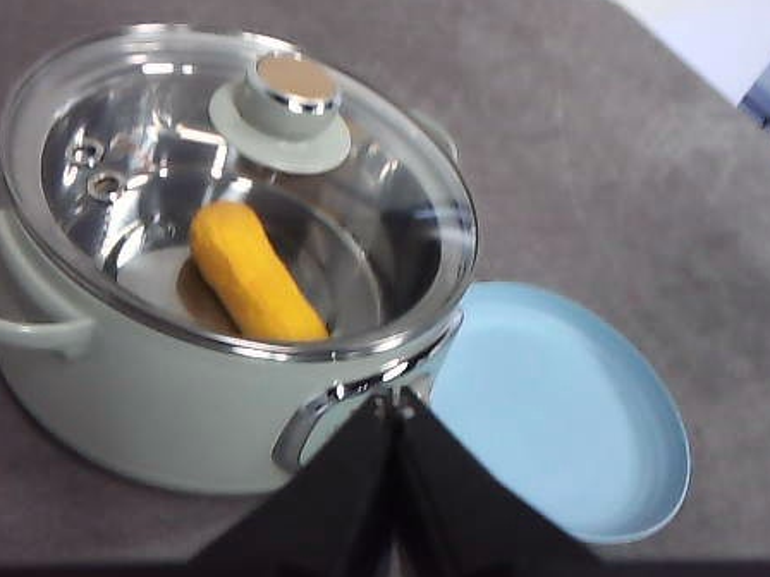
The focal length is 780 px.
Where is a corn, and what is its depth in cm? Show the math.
Position in the image: (250, 272)
Edges: (218, 301), (282, 261)
Size in the image = sqrt((282 - 218)**2 + (301 - 261)**2) = 75 px
Real size ~ 4.2 cm
Depth = focal length * real size / size in the image = 780 * 4.2 / 75 = 43.7 cm
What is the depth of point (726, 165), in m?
0.905
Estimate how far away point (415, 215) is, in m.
0.461
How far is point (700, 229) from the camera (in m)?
0.784
